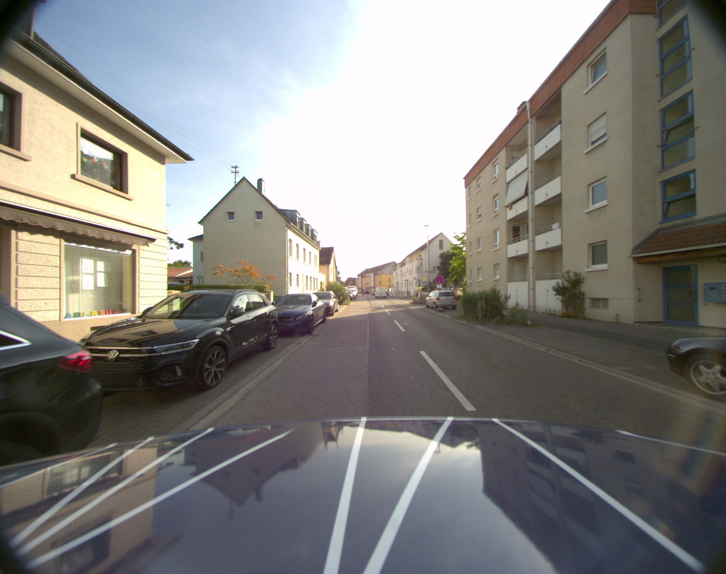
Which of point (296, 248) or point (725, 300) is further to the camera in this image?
point (296, 248)

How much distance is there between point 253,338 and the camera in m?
5.47

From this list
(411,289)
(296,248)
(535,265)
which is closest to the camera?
(535,265)

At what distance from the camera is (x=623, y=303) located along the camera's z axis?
33.4ft

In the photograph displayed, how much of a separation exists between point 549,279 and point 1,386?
19.5 m

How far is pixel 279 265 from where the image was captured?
24.0 m

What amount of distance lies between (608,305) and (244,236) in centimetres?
2609

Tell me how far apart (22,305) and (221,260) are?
1937cm

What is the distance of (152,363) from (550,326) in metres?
13.5

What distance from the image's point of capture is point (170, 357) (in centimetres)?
342

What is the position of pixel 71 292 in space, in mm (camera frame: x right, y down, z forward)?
(-8153, 67, 7086)

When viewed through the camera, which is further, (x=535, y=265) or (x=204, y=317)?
(x=535, y=265)

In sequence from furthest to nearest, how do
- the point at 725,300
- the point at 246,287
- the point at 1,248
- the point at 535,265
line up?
1. the point at 246,287
2. the point at 535,265
3. the point at 725,300
4. the point at 1,248

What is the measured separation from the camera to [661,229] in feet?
31.8

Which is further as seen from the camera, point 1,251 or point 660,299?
point 660,299

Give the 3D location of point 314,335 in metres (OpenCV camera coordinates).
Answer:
(-1.83, 1.69, 9.40)

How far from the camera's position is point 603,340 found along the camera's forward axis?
27.4 ft

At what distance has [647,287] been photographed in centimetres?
980

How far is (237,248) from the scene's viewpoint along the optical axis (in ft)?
79.1

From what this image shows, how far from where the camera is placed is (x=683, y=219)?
32.5ft

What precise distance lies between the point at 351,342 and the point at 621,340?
860 centimetres

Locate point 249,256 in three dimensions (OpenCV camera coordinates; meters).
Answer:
(-10.87, -3.16, 24.10)

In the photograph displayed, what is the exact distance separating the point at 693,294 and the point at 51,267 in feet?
63.8
